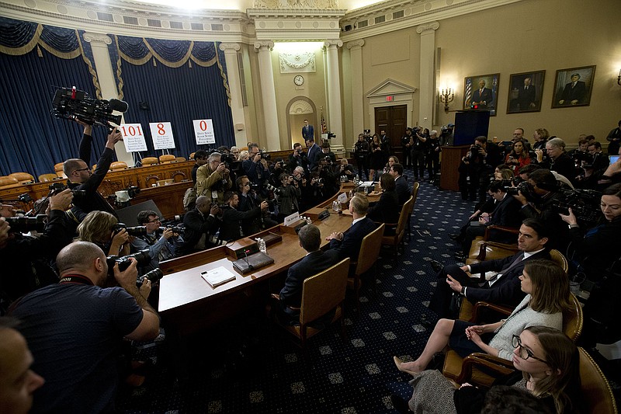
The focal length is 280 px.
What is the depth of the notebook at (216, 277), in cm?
247.5
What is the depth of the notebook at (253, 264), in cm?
266.2
